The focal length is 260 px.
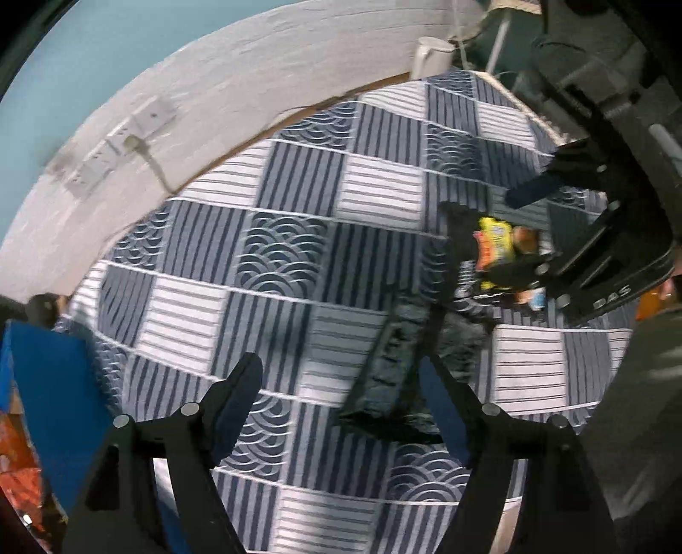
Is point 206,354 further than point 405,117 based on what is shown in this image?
No

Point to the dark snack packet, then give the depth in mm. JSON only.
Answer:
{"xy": [392, 362], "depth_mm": 175}

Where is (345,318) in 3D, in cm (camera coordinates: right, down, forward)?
(0.5, 2.3, 19.2)

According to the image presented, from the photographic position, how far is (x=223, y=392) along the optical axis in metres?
0.080

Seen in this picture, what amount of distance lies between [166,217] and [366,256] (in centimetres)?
18.6

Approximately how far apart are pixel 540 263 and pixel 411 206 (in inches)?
4.85

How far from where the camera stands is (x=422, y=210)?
0.708 ft

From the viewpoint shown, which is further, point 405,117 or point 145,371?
point 405,117

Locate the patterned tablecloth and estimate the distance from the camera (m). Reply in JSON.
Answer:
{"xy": [273, 264], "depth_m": 0.202}

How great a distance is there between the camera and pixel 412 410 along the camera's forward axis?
0.163 meters

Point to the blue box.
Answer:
[51, 396]

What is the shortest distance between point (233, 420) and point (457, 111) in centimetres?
35.4

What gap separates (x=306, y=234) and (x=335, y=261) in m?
0.033

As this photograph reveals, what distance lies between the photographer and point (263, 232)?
0.208 metres

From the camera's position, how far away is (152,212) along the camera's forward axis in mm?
198

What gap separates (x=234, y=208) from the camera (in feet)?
0.689

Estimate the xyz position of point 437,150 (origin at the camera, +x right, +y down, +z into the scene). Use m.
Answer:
(0.102, -0.142, 0.231)

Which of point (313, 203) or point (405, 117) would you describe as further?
point (405, 117)

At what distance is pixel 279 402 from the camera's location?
172mm

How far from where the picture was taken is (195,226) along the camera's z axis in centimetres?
20.1
